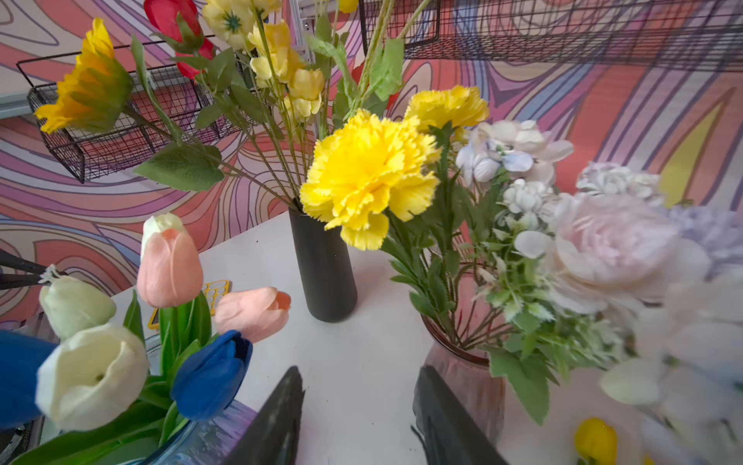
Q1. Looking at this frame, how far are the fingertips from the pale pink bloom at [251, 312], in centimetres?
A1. 9.7

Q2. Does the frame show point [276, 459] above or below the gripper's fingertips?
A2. below

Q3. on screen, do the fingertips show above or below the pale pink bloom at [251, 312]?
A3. below

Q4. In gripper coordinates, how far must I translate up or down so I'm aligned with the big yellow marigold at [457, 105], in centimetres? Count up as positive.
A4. 7.9

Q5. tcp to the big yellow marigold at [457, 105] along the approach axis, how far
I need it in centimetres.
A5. 16.4

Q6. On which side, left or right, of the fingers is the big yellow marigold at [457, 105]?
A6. right

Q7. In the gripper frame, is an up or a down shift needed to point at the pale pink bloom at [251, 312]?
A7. down

